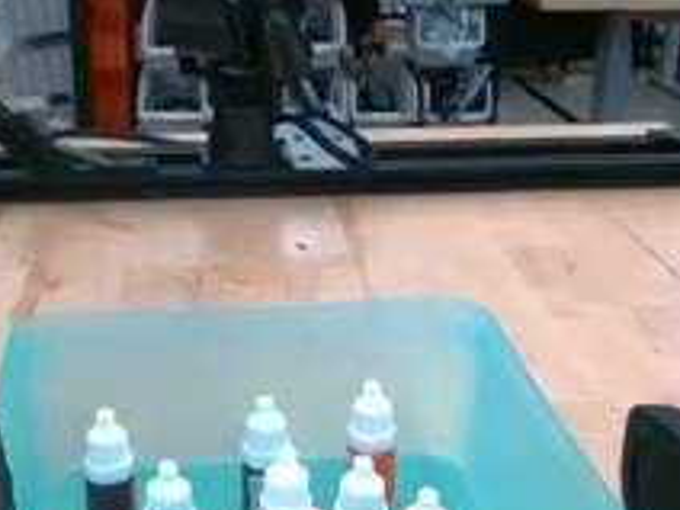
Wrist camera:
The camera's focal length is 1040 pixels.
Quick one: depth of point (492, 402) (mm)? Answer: About 389 mm from the camera.
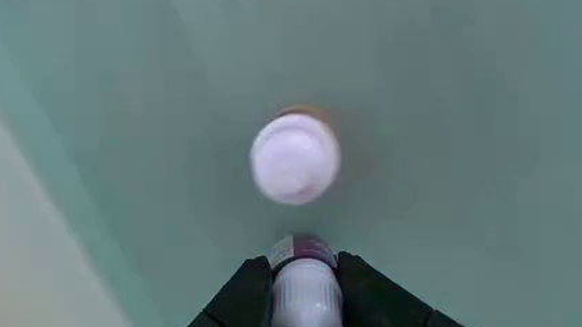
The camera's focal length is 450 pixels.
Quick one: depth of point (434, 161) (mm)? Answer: About 128 mm from the camera.
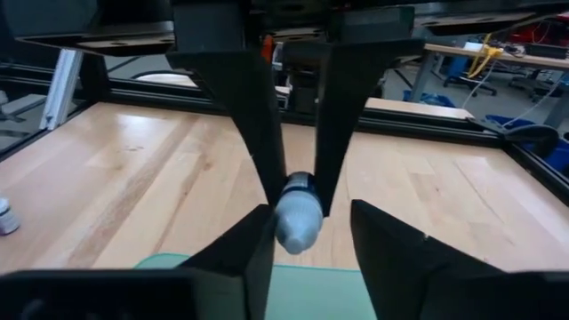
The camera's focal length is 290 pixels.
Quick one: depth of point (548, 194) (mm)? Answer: About 390 mm from the camera.
